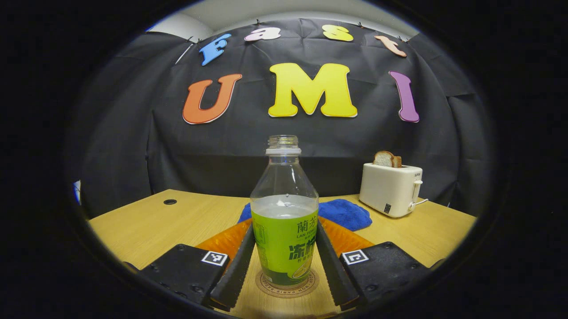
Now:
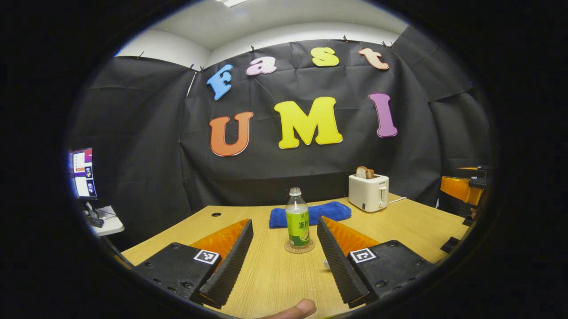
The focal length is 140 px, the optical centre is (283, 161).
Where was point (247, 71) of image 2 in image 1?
[246, 38]
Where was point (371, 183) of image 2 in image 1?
[404, 173]
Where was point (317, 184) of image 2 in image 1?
[317, 172]
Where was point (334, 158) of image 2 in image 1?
[345, 137]
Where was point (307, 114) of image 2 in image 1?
[312, 78]
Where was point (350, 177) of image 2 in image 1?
[367, 165]
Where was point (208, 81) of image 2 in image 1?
[201, 49]
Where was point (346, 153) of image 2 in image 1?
[361, 132]
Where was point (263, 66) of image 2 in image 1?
[265, 34]
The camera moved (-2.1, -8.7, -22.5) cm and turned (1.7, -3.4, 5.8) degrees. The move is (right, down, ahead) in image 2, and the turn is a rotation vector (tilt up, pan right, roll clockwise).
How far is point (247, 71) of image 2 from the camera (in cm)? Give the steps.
In image 1: (246, 38)
Lens distortion: too large to triangulate
Depth by eye ≈ 73.4 cm
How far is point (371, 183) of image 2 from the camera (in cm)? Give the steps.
In image 1: (404, 173)
Lens distortion: too large to triangulate
Depth by eye ≈ 46.3 cm
